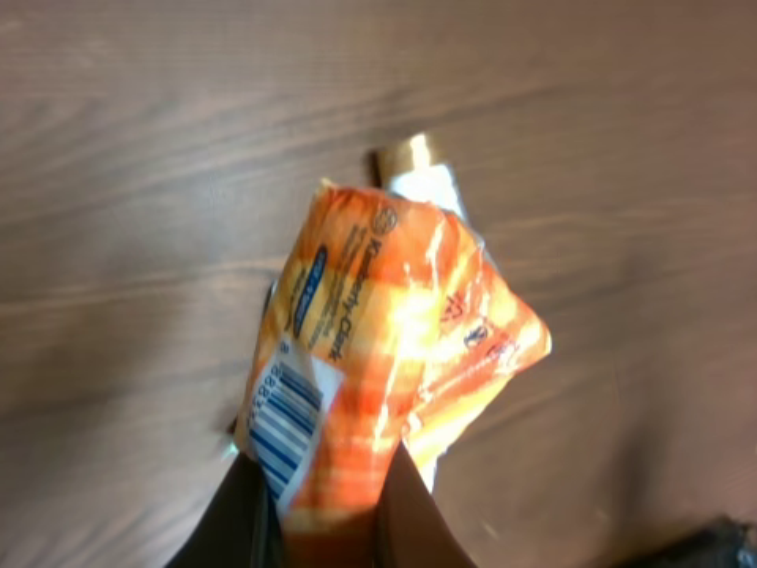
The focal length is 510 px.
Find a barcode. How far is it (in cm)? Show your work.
Pixel: (286, 404)
Endpoints: (269, 493), (294, 369)
Size in the image = √((294 - 269)² + (493 - 369)²) = 126 px
Real size ≈ 1.7 cm
Depth = focal length × real size / size in the image = 510 × 1.7 / 126 = 6.9 cm
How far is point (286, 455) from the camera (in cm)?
7.0
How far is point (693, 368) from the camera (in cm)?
54.9
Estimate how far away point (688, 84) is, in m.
0.52
